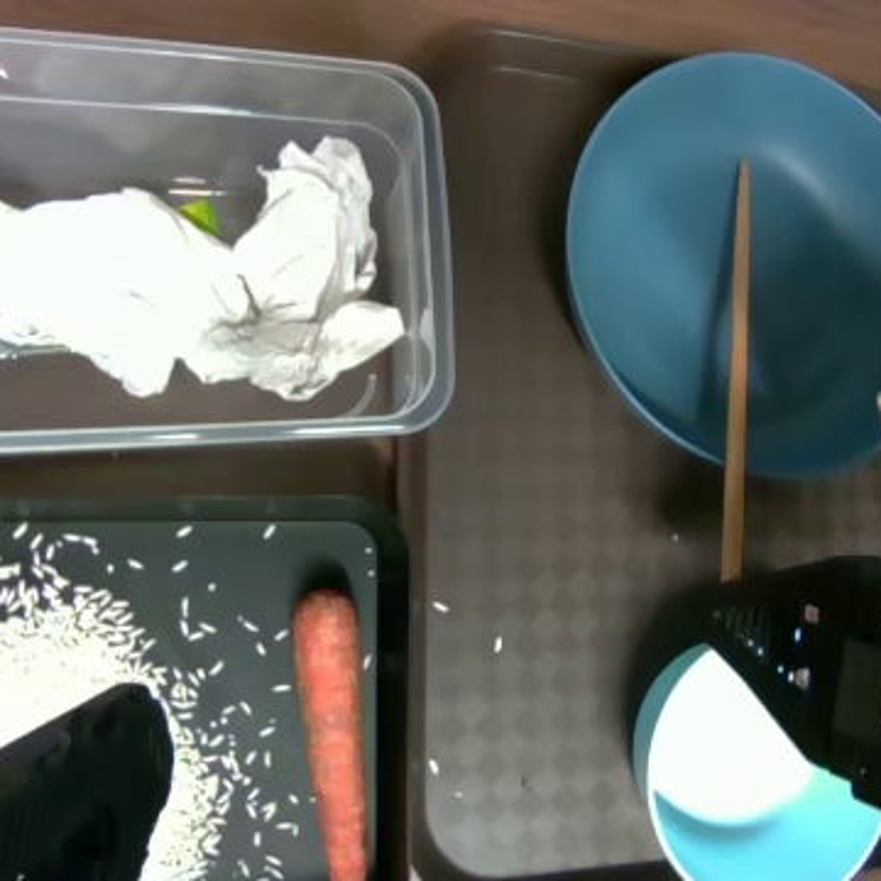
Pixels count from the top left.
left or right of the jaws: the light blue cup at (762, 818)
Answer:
Right!
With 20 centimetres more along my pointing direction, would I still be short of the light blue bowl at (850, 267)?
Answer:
yep
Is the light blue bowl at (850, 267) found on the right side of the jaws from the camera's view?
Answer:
yep
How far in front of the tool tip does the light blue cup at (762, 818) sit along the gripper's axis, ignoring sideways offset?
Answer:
Estimated 195 millimetres.
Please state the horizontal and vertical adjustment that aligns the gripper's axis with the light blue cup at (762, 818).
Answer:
You'd move 115 millimetres right and 262 millimetres down.
